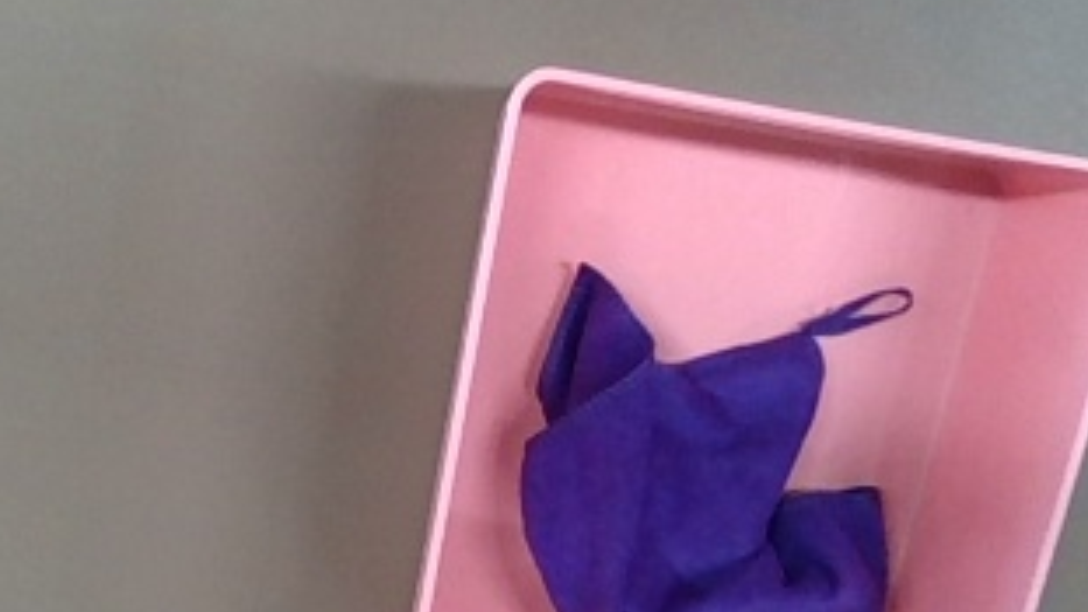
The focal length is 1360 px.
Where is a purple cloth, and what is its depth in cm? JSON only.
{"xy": [718, 592], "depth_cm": 59.3}
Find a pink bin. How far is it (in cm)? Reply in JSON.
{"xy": [736, 218], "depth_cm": 58.4}
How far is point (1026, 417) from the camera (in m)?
0.54
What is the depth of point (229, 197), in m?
0.57
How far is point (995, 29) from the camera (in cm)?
56.6
